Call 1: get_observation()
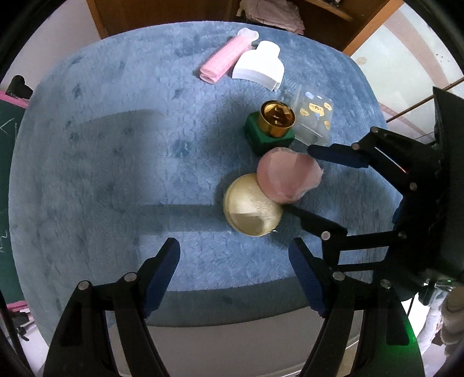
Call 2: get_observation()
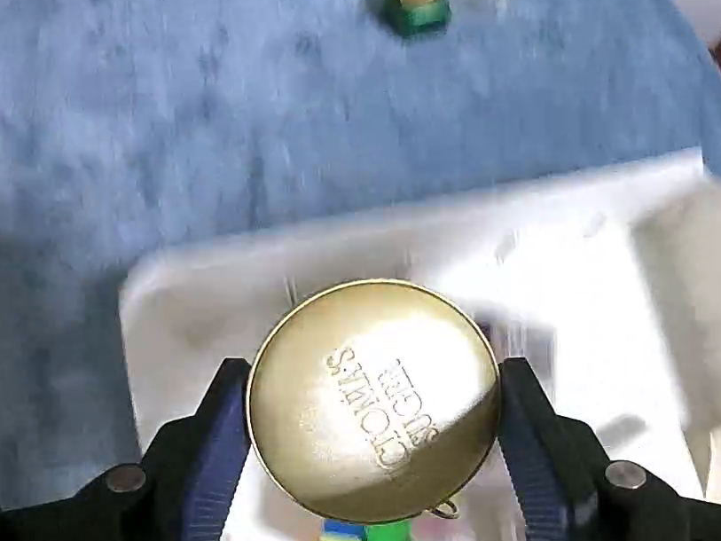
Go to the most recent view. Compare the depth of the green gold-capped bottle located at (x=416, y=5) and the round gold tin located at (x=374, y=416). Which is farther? Checking the green gold-capped bottle located at (x=416, y=5) against the round gold tin located at (x=374, y=416), the farther from the camera turns out to be the green gold-capped bottle.
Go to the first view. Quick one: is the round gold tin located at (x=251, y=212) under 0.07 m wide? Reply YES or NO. YES
